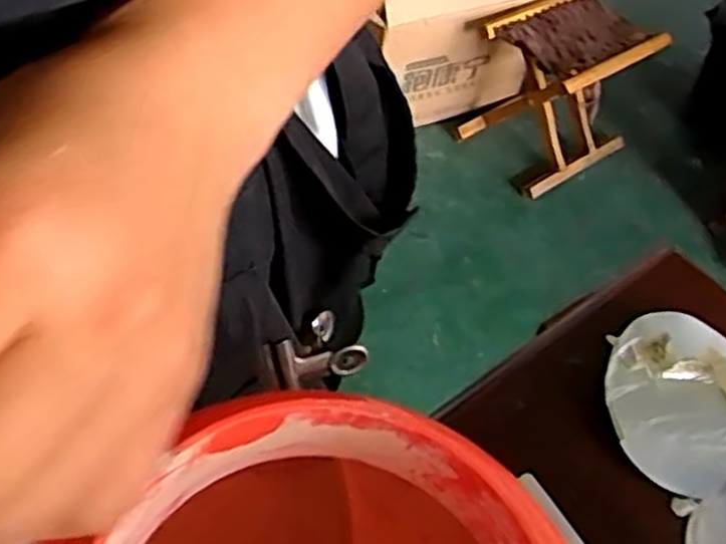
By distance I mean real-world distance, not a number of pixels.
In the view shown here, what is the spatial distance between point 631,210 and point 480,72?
47.4cm

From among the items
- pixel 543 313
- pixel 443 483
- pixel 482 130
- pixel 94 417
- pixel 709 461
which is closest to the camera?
pixel 94 417

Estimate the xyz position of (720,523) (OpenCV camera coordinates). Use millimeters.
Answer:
(226, 159, 502)

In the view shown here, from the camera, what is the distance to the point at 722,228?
5.951ft

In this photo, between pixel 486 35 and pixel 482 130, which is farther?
pixel 482 130

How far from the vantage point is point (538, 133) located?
180.4cm

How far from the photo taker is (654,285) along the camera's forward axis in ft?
1.99

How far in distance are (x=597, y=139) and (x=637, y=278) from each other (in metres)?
1.44

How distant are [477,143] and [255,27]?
1733 mm

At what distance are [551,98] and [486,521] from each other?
1.63m

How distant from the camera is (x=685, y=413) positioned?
54.1 centimetres

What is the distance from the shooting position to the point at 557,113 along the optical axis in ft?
5.83

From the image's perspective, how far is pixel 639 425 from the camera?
532 mm

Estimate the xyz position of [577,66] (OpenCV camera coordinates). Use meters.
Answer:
(0.442, -0.423, 1.620)

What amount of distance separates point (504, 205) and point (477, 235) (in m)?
0.18

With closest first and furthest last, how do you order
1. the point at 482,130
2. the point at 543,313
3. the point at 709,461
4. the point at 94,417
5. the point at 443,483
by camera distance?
the point at 94,417 < the point at 443,483 < the point at 709,461 < the point at 543,313 < the point at 482,130

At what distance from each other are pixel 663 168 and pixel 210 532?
1900 millimetres

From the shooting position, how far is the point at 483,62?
1.79 m

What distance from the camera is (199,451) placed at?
21.1cm

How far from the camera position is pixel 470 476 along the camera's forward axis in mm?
214

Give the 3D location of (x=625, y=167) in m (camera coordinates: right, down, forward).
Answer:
(0.676, -0.271, 2.035)

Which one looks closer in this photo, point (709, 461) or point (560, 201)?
point (709, 461)

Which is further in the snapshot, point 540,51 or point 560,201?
point 560,201
